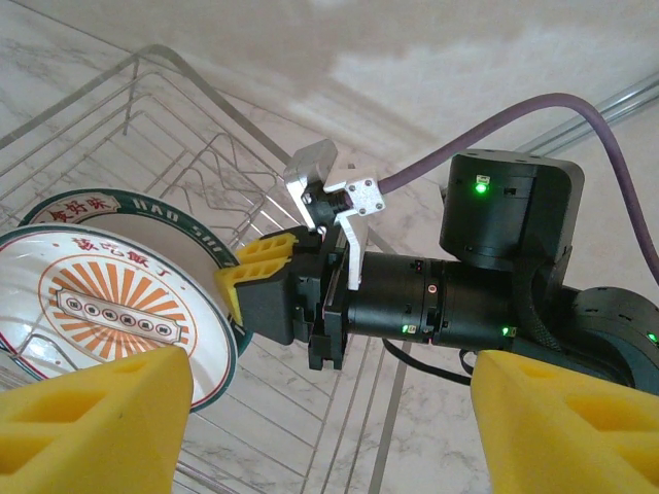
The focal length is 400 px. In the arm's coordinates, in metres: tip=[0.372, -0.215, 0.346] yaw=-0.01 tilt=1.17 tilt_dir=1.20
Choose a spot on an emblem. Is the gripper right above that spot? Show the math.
Emblem: at (98, 309)
Going straight down, the gripper lands at: (64, 436)
Offset right in the picture ≈ -0.019 m (as if seen from straight overhead; perspective puts the point's pixel right of the landing spot)
Offset up in the picture ≈ 0.075 m
Picture right, in the arm's axes = (cos(yaw), sin(yaw)) = (cos(-0.01), sin(-0.01)) = (1.000, -0.010)
Picture up, in the arm's axes = (-sin(yaw), cos(yaw)) = (0.010, 1.000)
Move = offset right × picture right + offset up × picture up = -0.019 × (1.000, -0.010) + 0.075 × (0.010, 1.000) = (-0.018, 0.075) m
New position = tip + move = (0.372, -0.215) + (-0.018, 0.075) = (0.354, -0.140) m
Distance to move = √((-0.018)² + 0.075²) = 0.077 m
Lined up (within 0.02 m)? 0.077 ≥ 0.02, so no
